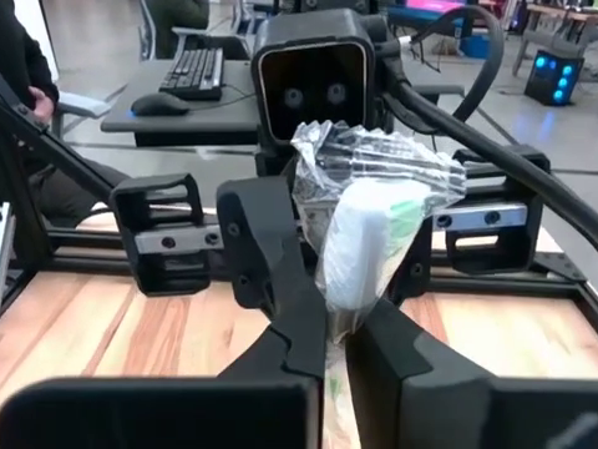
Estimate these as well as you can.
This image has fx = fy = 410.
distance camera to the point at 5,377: 15.9 in
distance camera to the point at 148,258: 7.6 in
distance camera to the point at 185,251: 7.4 in
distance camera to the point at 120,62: 147.7 in
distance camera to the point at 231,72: 44.4 in
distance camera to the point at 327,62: 6.5 in
